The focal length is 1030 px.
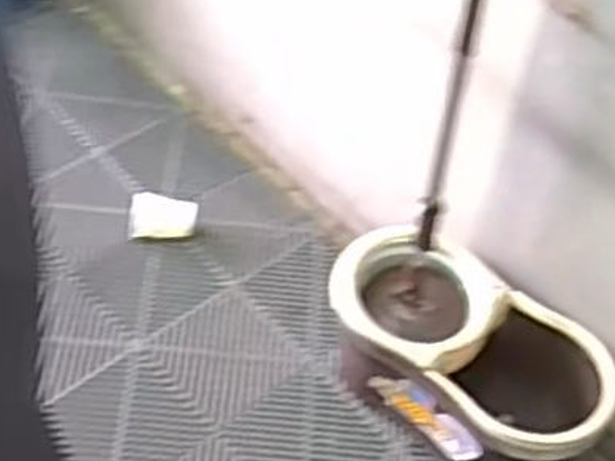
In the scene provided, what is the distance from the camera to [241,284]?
1744 millimetres

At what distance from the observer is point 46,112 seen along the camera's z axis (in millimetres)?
1938

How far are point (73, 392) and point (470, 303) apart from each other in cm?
62.2

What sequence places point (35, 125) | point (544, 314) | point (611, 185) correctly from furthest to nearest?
point (35, 125), point (544, 314), point (611, 185)

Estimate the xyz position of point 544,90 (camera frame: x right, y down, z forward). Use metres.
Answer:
(0.305, -0.180, 1.328)

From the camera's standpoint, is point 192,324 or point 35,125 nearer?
point 192,324

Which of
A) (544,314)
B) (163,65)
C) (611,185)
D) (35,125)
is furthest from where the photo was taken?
(163,65)

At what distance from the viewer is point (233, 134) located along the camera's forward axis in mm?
2054

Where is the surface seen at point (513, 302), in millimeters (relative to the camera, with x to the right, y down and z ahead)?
(309, 108, 1540)

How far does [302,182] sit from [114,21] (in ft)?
1.91

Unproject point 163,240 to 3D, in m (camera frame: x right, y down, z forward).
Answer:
(-0.249, 0.018, 1.781)

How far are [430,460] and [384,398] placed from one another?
116 mm

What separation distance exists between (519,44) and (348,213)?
65.6 cm

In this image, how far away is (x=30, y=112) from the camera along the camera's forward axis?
6.277 feet

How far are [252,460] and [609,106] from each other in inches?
28.53

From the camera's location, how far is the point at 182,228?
5.834 feet

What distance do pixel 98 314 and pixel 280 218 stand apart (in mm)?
359

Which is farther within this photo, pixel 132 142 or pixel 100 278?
pixel 132 142

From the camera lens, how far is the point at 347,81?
6.151ft

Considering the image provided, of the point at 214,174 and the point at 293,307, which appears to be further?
the point at 214,174

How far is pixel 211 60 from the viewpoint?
202.3cm

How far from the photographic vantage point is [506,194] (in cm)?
146.2

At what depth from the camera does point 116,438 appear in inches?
60.72
